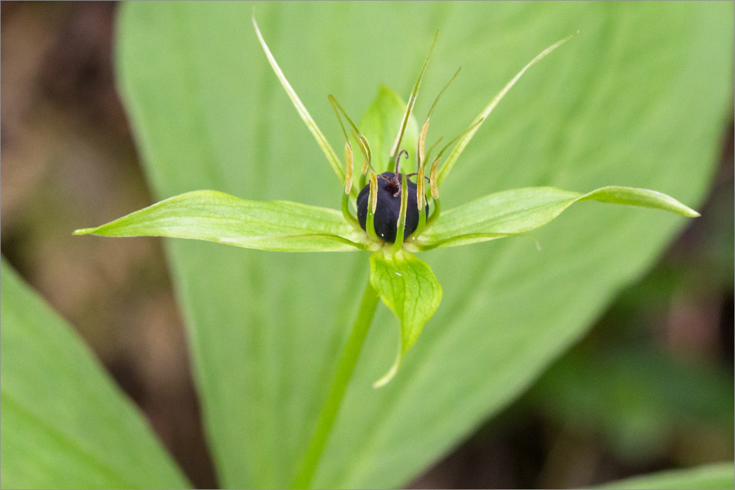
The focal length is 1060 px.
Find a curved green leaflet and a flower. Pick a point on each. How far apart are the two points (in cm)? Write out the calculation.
Curved green leaflet: pixel (239, 223), depth ≈ 12.0 cm
Flower: pixel (378, 207), depth ≈ 12.4 cm
Offset in the image plane ≈ 1.6 cm
Depth offset = 12.4 − 12.0 = 0.4 cm
Total distance = √(offset in the image plane² + depth offset²) = √(1.6² + 0.4²) = 1.6 cm
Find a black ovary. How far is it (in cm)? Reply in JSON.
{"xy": [389, 208], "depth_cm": 12.4}
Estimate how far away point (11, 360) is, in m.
0.155
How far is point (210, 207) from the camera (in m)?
0.119
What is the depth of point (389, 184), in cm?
12.6
